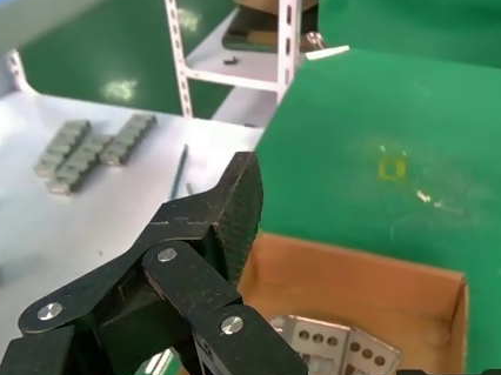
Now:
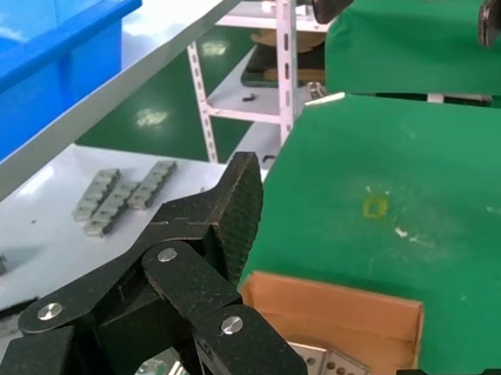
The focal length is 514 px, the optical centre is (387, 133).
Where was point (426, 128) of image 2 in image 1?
[440, 87]
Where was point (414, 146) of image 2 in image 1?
[430, 105]
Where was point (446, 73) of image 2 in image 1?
[450, 37]
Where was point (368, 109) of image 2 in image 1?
[376, 65]
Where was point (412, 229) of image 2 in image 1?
[435, 194]
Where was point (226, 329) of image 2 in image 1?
on the gripper
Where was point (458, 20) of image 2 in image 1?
out of view
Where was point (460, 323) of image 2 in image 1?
[500, 300]
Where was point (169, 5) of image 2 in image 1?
out of view
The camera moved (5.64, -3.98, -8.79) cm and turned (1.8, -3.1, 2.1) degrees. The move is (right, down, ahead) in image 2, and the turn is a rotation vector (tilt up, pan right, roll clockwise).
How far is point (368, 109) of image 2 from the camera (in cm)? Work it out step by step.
Same point in image 1: (376, 65)
Lens distortion: small
With the camera's turn undone = (376, 65) rotated by (-1.8, 3.1, -2.1) degrees = (402, 81)
Shift in x = 402 - 368 = 34 px
Pixels from centre = 402 - 387 = 15 px
Depth = (focal length * move right - pixels from centre * move ahead) / shift = (514 * 5.64 - 15 * (-8.79)) / 34 = (2898.96 - (-131.85)) / 34 = 3030.81 / 34 = 89.1 cm
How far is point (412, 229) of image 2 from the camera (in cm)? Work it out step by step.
Same point in image 1: (435, 194)
Lens distortion: small
With the camera's turn undone = (435, 194) rotated by (-1.8, 3.1, -2.1) degrees = (466, 209)
Shift in x = 466 - 412 = 54 px
Pixels from centre = 466 - 387 = 79 px
Depth = (focal length * move right - pixels from centre * move ahead) / shift = (514 * 5.64 - 79 * (-8.79)) / 54 = (2898.96 - (-694.41)) / 54 = 3593.37 / 54 = 66.5 cm
